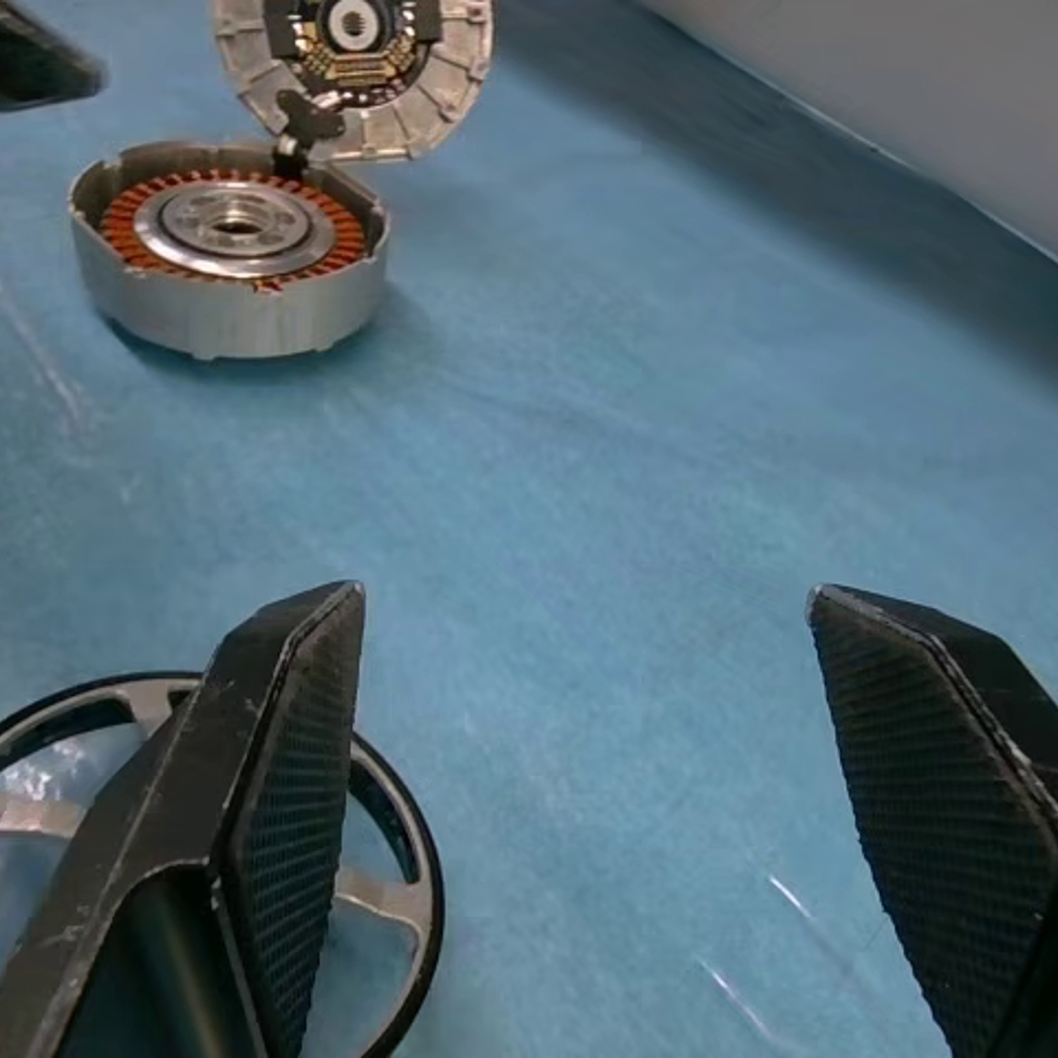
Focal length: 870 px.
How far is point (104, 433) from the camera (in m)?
0.237
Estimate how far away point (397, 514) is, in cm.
23.8
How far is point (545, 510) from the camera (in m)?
0.251
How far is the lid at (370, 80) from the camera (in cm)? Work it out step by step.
Actual size ≈ 8.8 cm
Edges: (232, 80), (481, 80)
Size in pixels = 481 − 232 = 249 px
Depth = focal length × actual size / size in pixels = 870 × 8.8 / 249 = 30.7 cm
